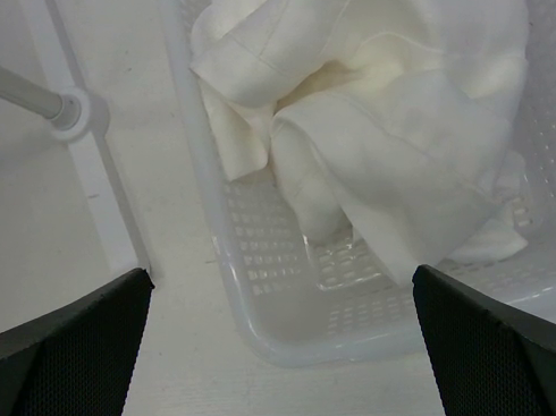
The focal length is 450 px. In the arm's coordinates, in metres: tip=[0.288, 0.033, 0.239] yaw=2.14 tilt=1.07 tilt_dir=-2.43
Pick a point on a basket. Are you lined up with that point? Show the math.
Basket: at (308, 304)
Spot straight below the gripper: (352, 281)
Gap right in the image: about -0.030 m
Gap up in the image: about -0.019 m
Image right, in the arm's axes = (cos(yaw), sin(yaw)) = (cos(2.14), sin(2.14)) = (-0.539, 0.842)
Image up, in the arm's axes = (-sin(yaw), cos(yaw)) = (-0.842, -0.539)
Move = gap right * image right + gap up * image up = -0.030 * (-0.539, 0.842) + (-0.019) * (-0.842, -0.539) = (0.032, -0.015) m
New position = tip + move = (0.288, 0.033) + (0.032, -0.015) = (0.320, 0.018) m
Length of the move = sqrt(0.032^2 + (-0.015)^2) = 0.035 m
Lined up (within 0.02 m)? 0.035 >= 0.02, so no
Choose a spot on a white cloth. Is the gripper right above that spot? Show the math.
White cloth: at (381, 43)
Spot straight below the gripper: (352, 281)
Gap right in the image: about 0.033 m
Gap up in the image: about 0.151 m
Image right, in the arm's axes = (cos(yaw), sin(yaw)) = (cos(2.14), sin(2.14)) = (-0.539, 0.842)
Image up, in the arm's axes = (-sin(yaw), cos(yaw)) = (-0.842, -0.539)
Move = gap right * image right + gap up * image up = 0.033 * (-0.539, 0.842) + 0.151 * (-0.842, -0.539) = (-0.145, -0.054) m
New position = tip + move = (0.288, 0.033) + (-0.145, -0.054) = (0.143, -0.021) m
Length of the move = sqrt((-0.145)^2 + (-0.054)^2) = 0.155 m
Lined up (within 0.02 m)? 0.155 >= 0.02, so no
